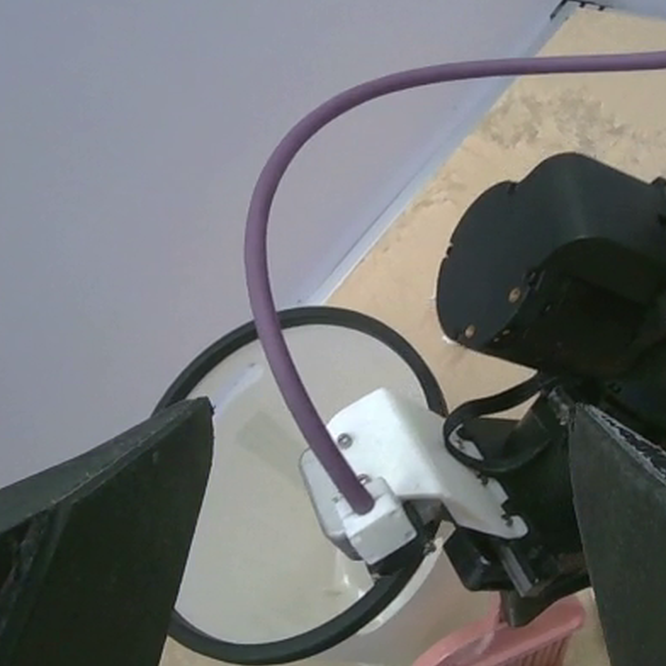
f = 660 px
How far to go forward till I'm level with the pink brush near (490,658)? About 1.8 cm.
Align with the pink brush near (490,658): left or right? Right.
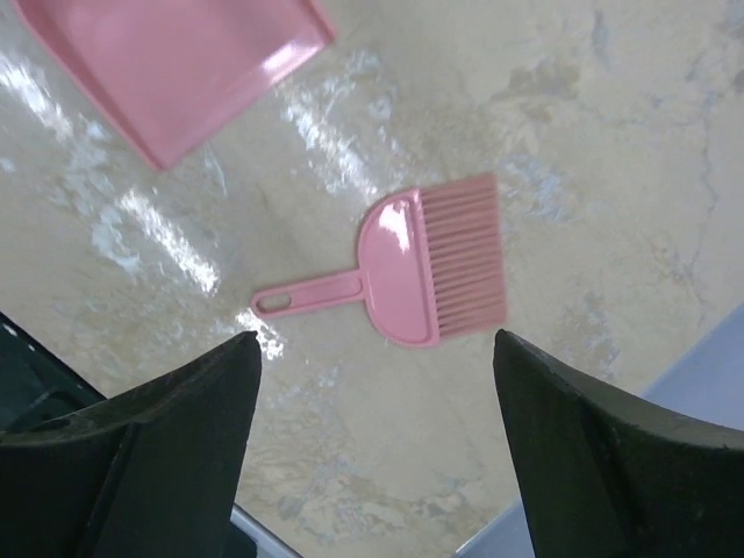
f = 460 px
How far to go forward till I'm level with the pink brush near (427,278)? About 14.8 cm.
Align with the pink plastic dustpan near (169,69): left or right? Left.
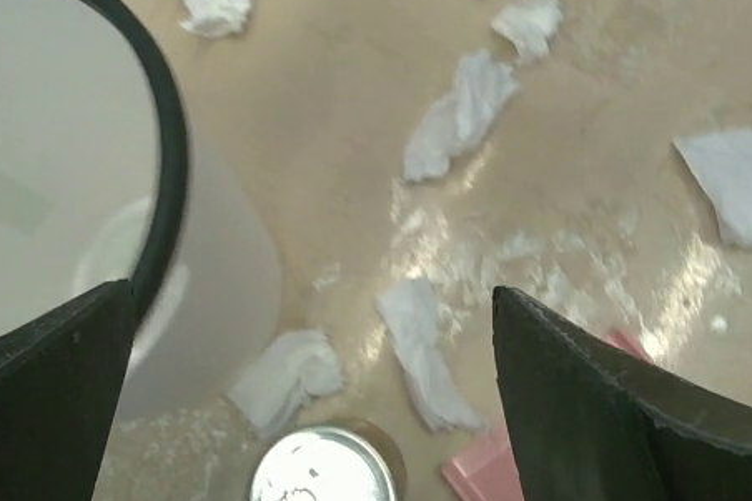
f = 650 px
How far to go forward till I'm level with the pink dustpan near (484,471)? About 5.6 cm.
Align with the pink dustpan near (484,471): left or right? Right.
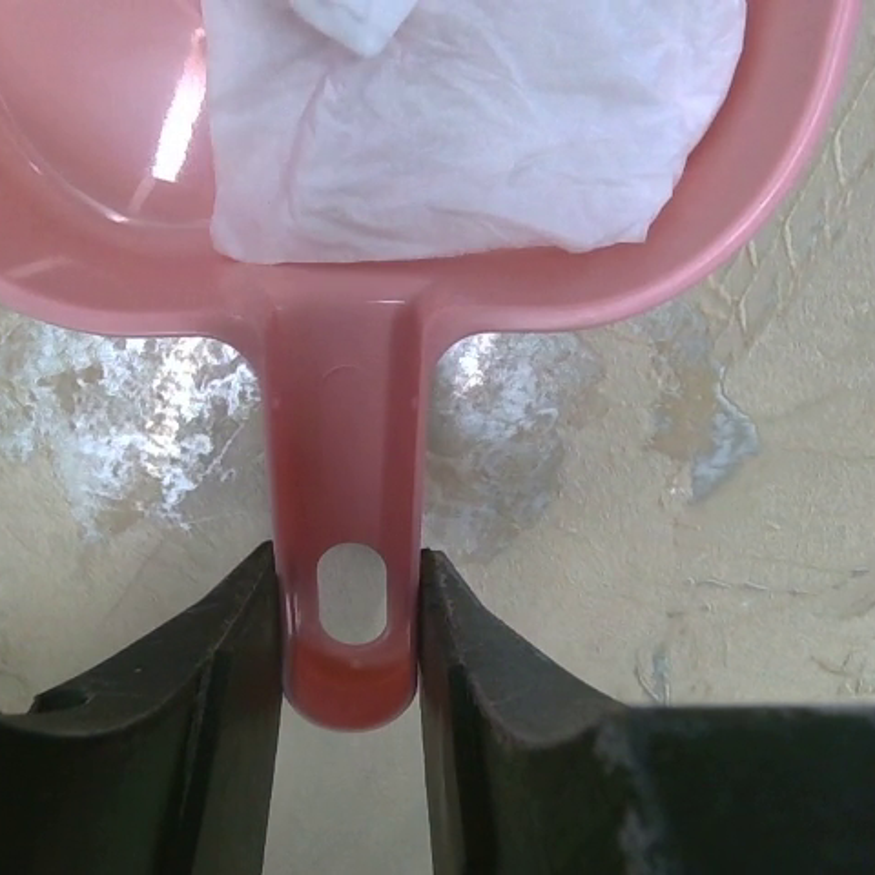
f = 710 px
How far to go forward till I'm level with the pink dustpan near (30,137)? About 3.8 cm.
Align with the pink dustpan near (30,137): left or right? Left.
